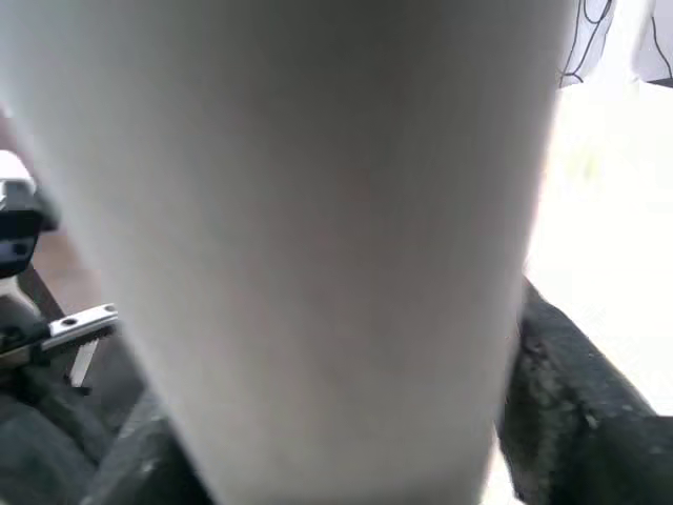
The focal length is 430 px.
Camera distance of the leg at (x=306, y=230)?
4.2 centimetres.
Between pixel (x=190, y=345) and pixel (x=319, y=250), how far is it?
2.1 centimetres.
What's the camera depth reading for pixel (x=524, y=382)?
6.4 centimetres.
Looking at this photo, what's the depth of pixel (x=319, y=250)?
4.3 centimetres.
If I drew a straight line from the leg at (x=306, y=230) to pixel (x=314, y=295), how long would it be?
0.8 centimetres.
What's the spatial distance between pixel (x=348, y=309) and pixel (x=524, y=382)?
3.4 centimetres.
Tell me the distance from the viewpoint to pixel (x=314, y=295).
4.6 centimetres.
